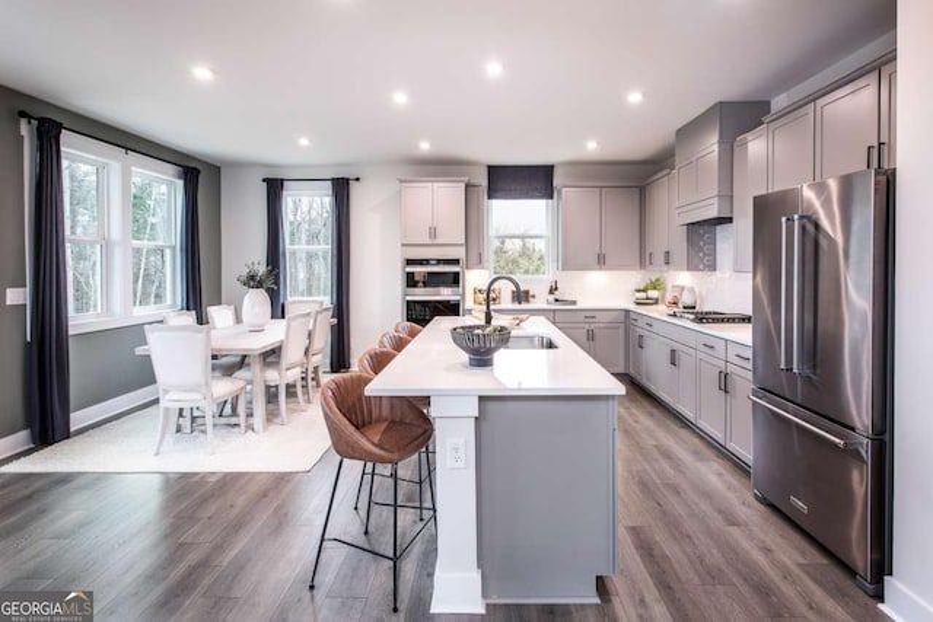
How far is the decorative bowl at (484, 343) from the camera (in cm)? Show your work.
Opposite edges: (450, 336), (510, 336)
Actual span ≈ 28.3 cm
Span in the image = 510 - 450 = 60 px
Focal length ≈ 530 px
Distance = focal length * actual span / span in the image = 530 * 28.3 / 60 = 250.0 cm
